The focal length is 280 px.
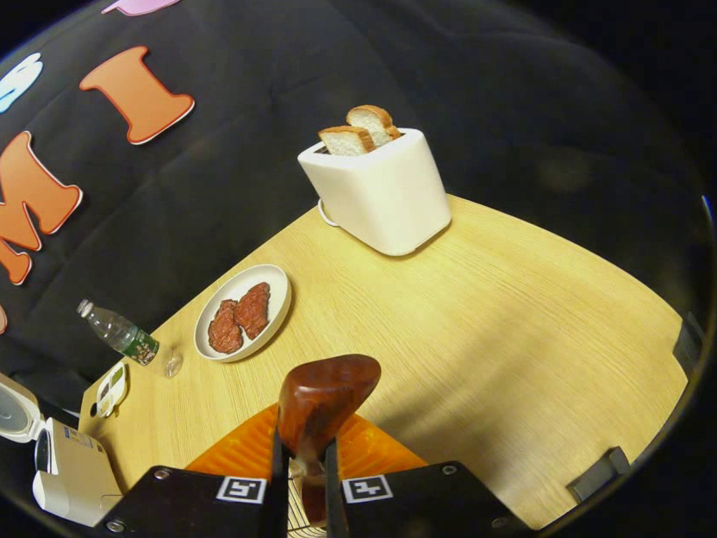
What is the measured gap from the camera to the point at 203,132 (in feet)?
1.441

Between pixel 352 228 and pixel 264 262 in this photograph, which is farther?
pixel 264 262

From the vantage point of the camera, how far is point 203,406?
0.315 metres

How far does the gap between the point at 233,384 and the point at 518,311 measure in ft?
1.252

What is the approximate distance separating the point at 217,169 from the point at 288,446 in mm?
588

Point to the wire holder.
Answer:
[292, 526]

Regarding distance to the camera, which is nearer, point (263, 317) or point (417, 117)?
point (263, 317)

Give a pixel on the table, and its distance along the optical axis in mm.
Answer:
(505, 329), 251 mm

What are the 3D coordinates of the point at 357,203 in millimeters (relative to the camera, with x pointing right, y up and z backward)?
(1, 91, -330)

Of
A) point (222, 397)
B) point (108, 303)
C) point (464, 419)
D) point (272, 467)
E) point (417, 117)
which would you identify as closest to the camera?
point (272, 467)

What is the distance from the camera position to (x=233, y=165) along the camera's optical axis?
0.511m

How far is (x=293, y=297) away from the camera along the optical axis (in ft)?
1.393

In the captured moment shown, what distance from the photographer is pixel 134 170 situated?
391 mm

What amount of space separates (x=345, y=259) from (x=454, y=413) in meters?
0.307

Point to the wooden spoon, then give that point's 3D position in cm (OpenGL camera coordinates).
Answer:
[320,393], at (-1.0, -4.4, -7.8)

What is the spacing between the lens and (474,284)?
30.9cm

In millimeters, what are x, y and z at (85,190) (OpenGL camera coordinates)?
(-554, 209, -337)

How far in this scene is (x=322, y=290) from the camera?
0.407 metres

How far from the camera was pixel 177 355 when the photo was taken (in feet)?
1.356

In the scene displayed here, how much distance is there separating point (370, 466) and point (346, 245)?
0.412 metres
